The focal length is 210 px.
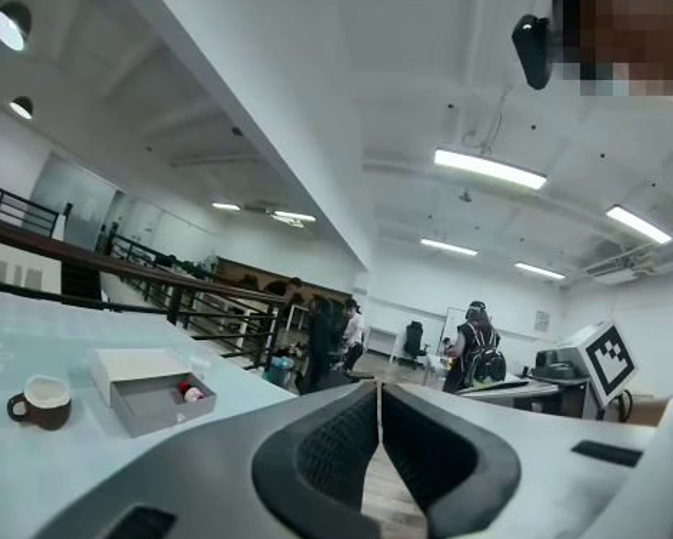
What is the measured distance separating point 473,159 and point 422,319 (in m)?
4.211

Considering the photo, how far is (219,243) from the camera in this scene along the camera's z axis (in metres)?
7.105

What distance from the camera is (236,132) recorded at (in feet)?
8.795

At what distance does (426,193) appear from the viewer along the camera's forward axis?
12.039ft

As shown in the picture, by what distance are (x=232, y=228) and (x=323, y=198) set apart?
5567mm

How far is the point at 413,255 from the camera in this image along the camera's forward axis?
5495 millimetres

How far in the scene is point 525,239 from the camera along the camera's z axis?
3567mm

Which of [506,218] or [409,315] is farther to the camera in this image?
[409,315]

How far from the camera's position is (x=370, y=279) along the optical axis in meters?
5.728

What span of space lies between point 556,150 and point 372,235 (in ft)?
13.243

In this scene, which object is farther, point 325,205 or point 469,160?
point 325,205

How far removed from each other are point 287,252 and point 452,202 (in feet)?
15.103

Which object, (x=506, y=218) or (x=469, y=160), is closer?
(x=469, y=160)

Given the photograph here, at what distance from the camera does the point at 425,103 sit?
2.142m

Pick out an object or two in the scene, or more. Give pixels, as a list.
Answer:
- box [157,401]

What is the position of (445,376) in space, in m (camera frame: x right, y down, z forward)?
(1.072, 1.101, 1.864)

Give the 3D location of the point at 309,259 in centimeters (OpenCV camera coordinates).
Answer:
(-77.1, -28.3, 619.5)

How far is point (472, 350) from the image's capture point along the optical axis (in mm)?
1620
